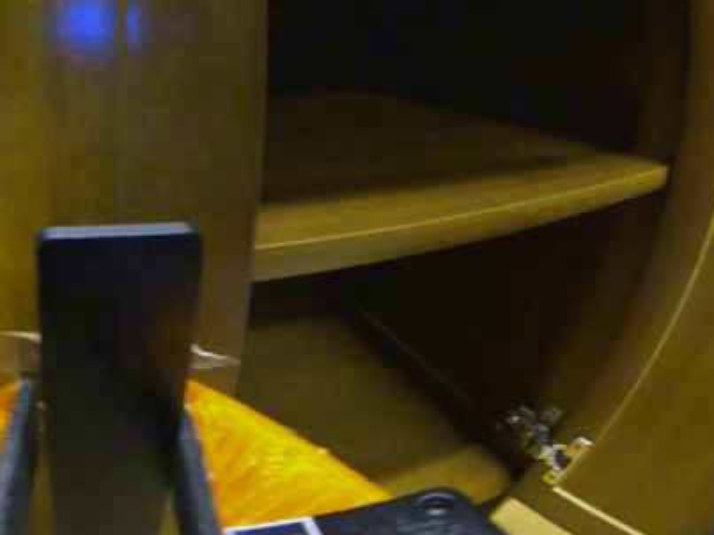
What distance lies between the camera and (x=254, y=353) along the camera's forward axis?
529 mm

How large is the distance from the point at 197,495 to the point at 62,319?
1.81 inches

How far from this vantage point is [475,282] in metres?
0.45

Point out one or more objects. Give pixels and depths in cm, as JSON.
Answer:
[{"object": "black handle", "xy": [116, 376], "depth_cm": 10.6}]

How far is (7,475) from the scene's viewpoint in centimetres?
8.9

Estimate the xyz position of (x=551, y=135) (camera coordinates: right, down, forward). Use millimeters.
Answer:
(127, -81, 336)

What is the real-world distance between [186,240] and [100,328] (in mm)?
26

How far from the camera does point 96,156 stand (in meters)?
0.11

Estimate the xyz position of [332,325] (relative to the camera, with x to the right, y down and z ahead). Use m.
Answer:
(-0.023, 0.066, 0.588)

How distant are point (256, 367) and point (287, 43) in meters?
0.32

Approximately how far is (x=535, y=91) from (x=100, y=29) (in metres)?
0.31

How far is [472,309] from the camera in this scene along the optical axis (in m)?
0.45

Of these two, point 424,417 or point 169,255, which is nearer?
point 169,255

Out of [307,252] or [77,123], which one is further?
[307,252]

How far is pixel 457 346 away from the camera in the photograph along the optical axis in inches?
18.50

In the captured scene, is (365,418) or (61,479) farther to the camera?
(365,418)

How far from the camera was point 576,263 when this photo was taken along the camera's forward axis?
0.35m

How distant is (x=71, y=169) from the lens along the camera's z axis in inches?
4.38
